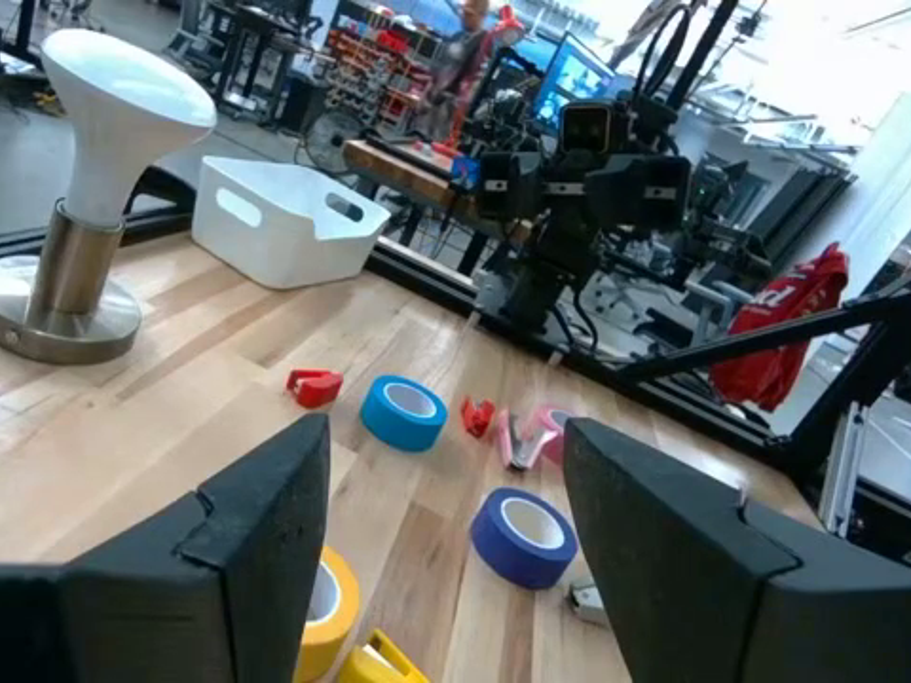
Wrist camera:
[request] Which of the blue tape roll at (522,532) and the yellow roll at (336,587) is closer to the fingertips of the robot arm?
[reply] the yellow roll
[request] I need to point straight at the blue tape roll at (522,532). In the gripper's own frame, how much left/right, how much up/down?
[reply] right by 7.0 cm / down by 18.4 cm
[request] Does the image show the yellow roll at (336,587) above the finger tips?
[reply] no
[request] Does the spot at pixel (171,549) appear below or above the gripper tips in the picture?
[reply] below
